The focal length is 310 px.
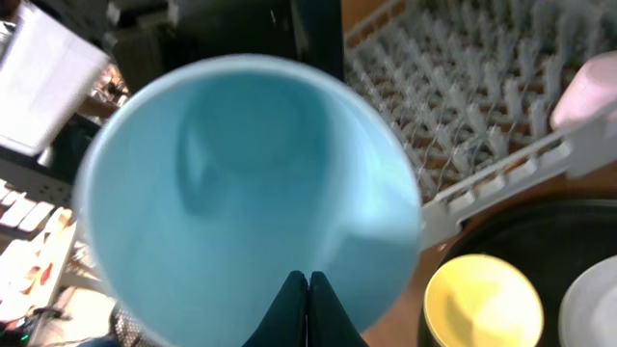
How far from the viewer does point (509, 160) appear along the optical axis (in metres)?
0.368

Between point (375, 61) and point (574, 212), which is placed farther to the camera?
point (375, 61)

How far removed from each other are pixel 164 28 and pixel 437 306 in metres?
0.420

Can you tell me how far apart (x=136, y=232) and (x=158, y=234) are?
1.2cm

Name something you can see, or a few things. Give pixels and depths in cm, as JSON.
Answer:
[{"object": "pink cup", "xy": [588, 87], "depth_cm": 35.2}]

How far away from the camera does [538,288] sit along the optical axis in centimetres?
37.2

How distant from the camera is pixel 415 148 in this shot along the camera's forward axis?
0.568 metres

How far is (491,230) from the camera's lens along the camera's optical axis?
42.6cm

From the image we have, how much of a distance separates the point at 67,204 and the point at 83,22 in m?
0.244

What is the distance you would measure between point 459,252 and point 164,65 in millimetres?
434

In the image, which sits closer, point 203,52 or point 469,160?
point 203,52

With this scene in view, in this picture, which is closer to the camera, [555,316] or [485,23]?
[555,316]

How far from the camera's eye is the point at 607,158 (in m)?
0.388

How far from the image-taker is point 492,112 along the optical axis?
50.6 centimetres

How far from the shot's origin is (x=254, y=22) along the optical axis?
13.7cm

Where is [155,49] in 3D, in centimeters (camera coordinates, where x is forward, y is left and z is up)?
(13.8, 6.7, 5.5)

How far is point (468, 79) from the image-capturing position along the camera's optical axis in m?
0.565

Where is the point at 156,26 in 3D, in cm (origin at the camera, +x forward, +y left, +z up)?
(13.7, 6.6, 6.5)
